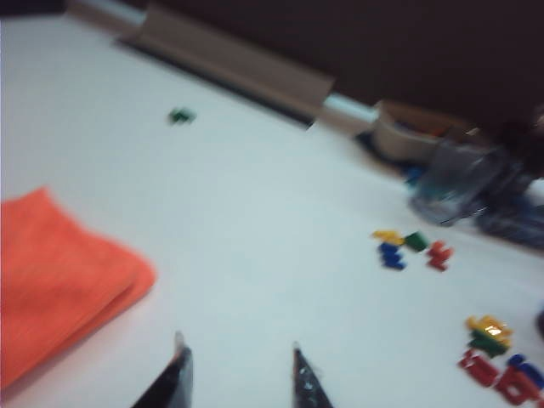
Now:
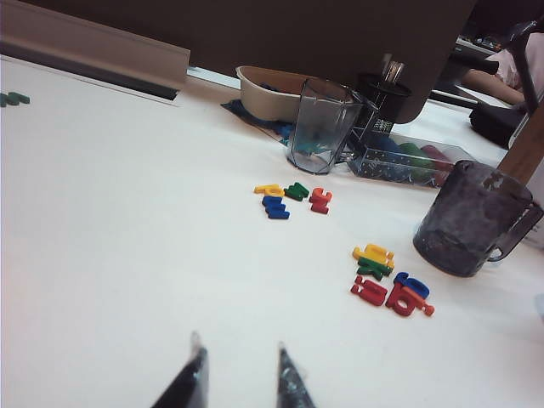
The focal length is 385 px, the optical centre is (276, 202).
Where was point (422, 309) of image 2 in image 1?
[535, 401]
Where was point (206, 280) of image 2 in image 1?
[320, 319]
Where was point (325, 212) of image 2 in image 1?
[444, 269]
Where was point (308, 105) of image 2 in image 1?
[445, 158]
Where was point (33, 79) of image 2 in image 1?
[197, 97]
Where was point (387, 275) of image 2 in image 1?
[500, 354]
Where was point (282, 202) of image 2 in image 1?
[399, 252]
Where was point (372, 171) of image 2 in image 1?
[501, 231]
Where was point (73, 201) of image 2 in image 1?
[220, 219]
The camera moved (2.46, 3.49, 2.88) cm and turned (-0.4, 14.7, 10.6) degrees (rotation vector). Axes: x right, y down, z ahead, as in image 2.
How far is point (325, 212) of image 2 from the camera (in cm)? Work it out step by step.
Match in image 1: (444, 269)
Lens distortion: small
Without the rotation = (444, 269) rotated by (0.4, -14.7, -10.6) degrees = (345, 240)
Shift in y = 240 - 212 = 28 px
Pixels from centre = 240 - 202 = 38 px
Depth = (focal length × move down - pixels from centre × move ahead) / shift = (385 × 3.49 - 38 × 2.88) / 28 = (1343.65 - 109.44) / 28 = 1234.21 / 28 = 44.1 cm
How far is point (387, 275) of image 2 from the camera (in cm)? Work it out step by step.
Match in image 1: (500, 354)
Lens distortion: small
Without the rotation = (500, 354) rotated by (0.4, -14.7, -10.6) degrees = (403, 304)
Shift in y = 304 - 275 = 29 px
Pixels from centre = 304 - 202 = 102 px
Depth = (focal length × move down - pixels from centre × move ahead) / shift = (385 × 3.49 - 102 × 2.88) / 29 = (1343.65 - 293.76) / 29 = 1049.89 / 29 = 36.2 cm
